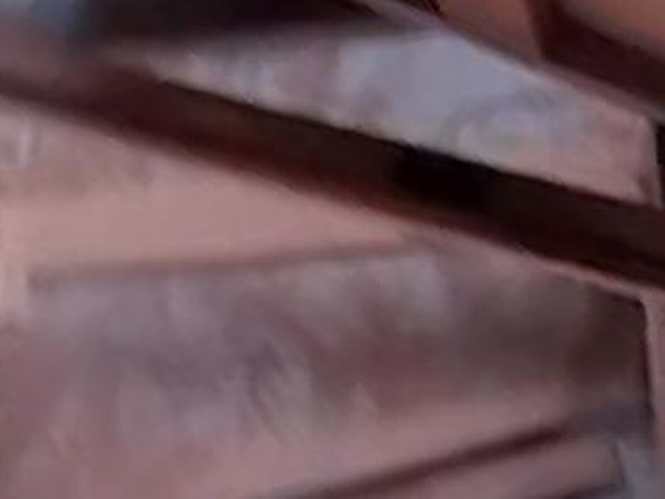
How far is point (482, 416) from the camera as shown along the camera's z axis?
1.204 metres

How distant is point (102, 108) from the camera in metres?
0.532

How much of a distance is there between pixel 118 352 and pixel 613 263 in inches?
35.44

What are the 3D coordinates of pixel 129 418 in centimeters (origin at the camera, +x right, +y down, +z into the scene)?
(-17.5, 14.7, 132.6)

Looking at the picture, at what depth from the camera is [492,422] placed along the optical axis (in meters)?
1.205

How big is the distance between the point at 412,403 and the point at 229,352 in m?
0.165

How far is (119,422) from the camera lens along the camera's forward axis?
1327 millimetres

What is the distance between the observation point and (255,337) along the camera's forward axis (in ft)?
4.138

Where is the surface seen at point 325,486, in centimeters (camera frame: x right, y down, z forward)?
(-0.3, 19.0, 119.5)

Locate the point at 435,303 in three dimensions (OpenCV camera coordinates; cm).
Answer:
(8.7, 4.4, 120.6)

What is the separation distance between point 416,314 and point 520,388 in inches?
4.16

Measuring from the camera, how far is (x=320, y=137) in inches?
20.73

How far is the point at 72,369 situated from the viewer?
133.9 cm

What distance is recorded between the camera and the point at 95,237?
112.5cm

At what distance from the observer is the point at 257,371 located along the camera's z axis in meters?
1.269
